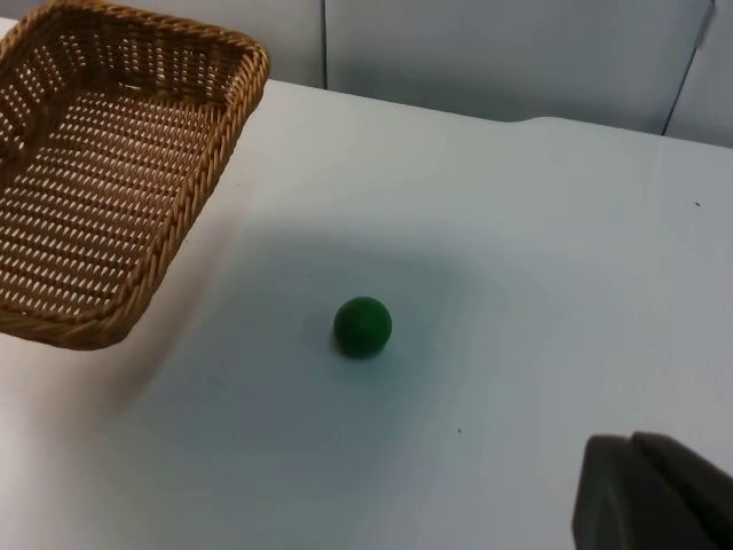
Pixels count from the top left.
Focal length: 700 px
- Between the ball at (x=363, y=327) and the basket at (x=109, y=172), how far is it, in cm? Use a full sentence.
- Measured point to point, the basket at (x=109, y=172) and the ball at (x=363, y=327) are 24 cm apart.
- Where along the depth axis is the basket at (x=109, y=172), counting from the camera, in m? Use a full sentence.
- The distance from the camera to the basket at (x=109, y=172) is 0.56 m.
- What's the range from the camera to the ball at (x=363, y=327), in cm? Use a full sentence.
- In this image, the depth of the ball at (x=363, y=327) is roughly 52 cm.
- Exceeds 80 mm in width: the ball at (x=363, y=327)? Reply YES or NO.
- NO.
